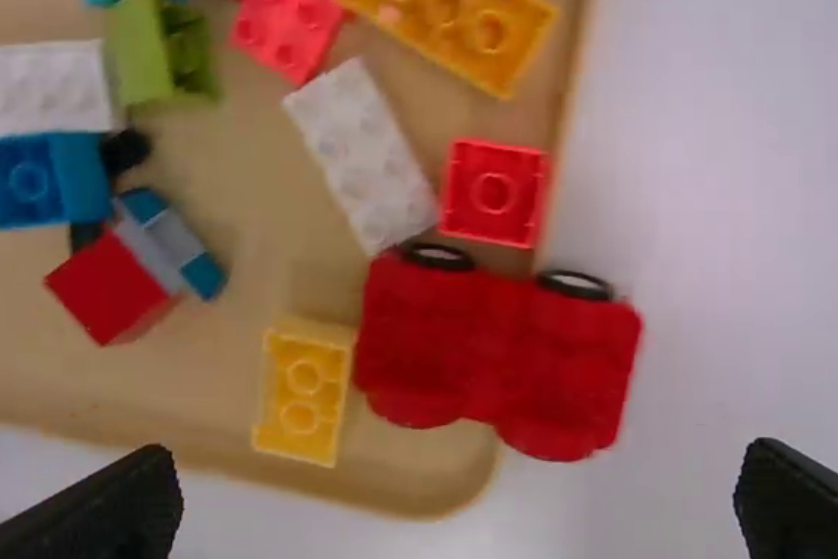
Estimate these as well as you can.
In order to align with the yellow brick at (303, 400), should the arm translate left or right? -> Left, no doubt.
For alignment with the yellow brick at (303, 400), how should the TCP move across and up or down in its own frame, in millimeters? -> Move 57 millimeters to the left and 66 millimeters down.
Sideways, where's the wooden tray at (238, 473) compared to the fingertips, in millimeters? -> 91 millimeters to the left, approximately.
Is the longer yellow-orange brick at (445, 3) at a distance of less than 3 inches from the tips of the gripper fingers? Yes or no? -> No
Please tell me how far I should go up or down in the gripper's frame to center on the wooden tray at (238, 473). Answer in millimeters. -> The gripper's vertical error to the wooden tray at (238, 473), expressed in its own frame, is 109 millimeters down.
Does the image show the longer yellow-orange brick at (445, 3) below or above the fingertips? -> In the image, the longer yellow-orange brick at (445, 3) is above the fingertips.
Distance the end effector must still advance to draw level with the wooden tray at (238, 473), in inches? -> 4.2 inches along the approach axis.
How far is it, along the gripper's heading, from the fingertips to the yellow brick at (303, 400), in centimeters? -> The yellow brick at (303, 400) is 9.9 centimeters ahead.
